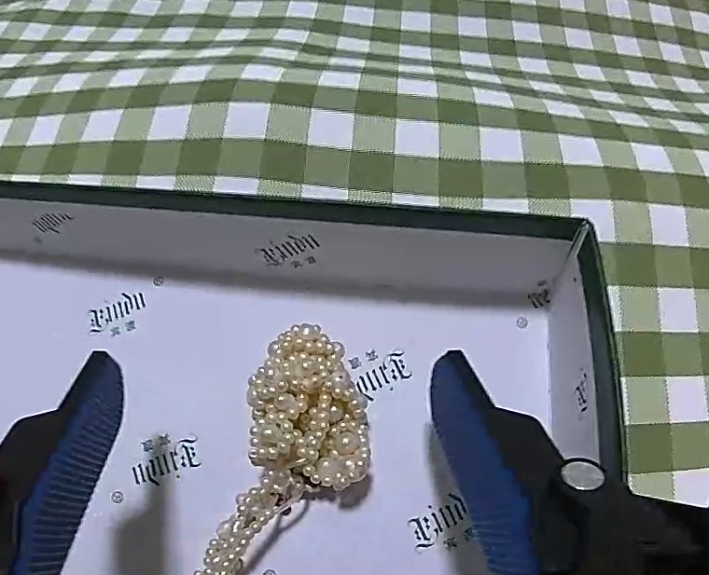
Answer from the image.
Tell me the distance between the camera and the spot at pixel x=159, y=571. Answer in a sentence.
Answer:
From the lens, the spot at pixel x=159, y=571 is about 4.9 inches away.
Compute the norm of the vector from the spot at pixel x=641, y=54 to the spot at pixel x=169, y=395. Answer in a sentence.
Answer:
A straight line from the spot at pixel x=641, y=54 to the spot at pixel x=169, y=395 would be 10.6 inches long.
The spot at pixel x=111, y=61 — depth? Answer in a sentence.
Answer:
The spot at pixel x=111, y=61 has a depth from the camera of 8.8 inches.
